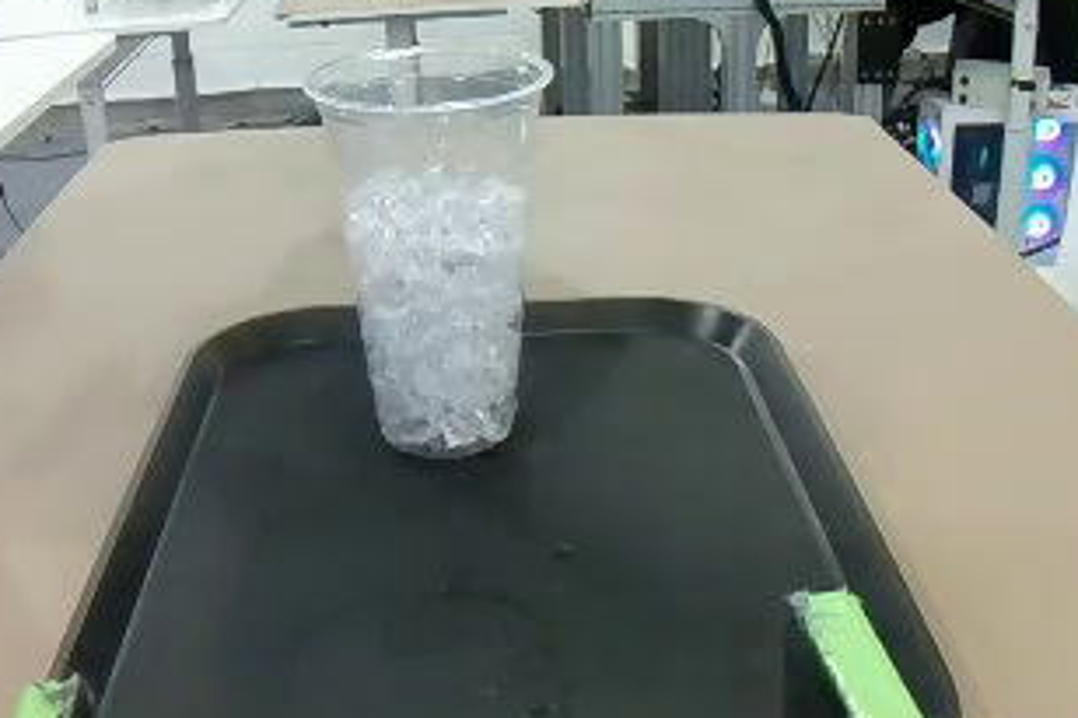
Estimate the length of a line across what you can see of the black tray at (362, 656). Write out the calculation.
Physical size: about 26.7 cm
Opposite edges: (90, 597), (899, 575)
Apparent size = sqrt((899 - 90)^2 + (597 - 575)^2) = 809 px
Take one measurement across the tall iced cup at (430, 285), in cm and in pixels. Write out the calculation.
Physical size: about 16.1 cm
Opposite edges: (430, 50), (430, 457)
Apparent size = 457 - 50 = 407 px
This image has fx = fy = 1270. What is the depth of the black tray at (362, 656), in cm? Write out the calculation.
Distance = focal length * physical size / apparent size = 1270 * 26.7 / 809 = 41.9 cm
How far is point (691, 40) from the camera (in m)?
2.71
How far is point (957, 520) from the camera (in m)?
0.43
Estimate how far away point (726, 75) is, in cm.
248.7
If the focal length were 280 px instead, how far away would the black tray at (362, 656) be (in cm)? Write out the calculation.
Distance = focal length * physical size / apparent size = 280 * 26.7 / 809 = 9.2 cm
